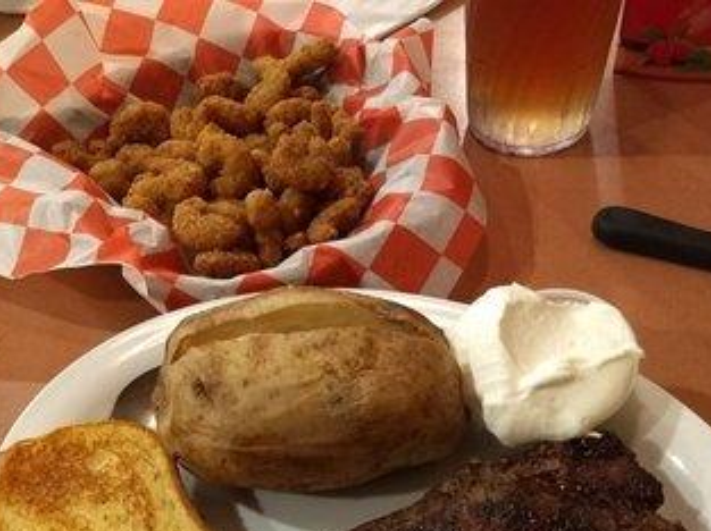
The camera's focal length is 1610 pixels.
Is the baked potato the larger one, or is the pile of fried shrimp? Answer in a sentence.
It's the pile of fried shrimp.
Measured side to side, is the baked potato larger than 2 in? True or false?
true
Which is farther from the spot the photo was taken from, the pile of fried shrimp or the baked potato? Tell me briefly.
Farther: the pile of fried shrimp
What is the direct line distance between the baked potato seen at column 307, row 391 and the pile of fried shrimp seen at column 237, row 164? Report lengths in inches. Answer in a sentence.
I get 7.8 in.
